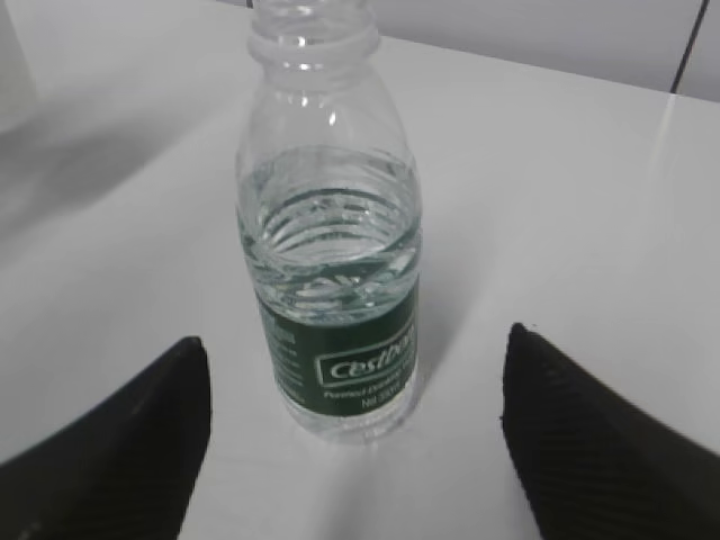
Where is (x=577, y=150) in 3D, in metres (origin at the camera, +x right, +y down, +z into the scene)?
(0.148, -0.069, 0.383)

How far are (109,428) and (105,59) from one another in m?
0.525

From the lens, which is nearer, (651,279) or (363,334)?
(363,334)

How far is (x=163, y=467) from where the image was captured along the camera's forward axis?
95 millimetres

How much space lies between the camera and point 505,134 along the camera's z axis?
401 millimetres

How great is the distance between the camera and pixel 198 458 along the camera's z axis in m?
0.111

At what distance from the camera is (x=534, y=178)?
36.1cm

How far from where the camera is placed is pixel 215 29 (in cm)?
56.0

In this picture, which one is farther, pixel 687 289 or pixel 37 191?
pixel 37 191

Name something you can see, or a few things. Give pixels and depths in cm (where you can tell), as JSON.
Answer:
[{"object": "water", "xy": [332, 231]}, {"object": "bottle", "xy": [339, 271], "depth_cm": 16.9}]

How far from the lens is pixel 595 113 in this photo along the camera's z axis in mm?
416

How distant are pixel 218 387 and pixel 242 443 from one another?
32 millimetres

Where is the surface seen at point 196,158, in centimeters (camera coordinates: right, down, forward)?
(-12.0, -6.6, 39.8)

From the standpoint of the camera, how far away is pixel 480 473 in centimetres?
22.2

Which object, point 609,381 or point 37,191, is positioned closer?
point 609,381

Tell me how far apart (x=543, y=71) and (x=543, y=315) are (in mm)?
272

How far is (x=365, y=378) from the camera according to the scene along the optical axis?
0.654ft

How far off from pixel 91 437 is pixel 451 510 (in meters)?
0.168
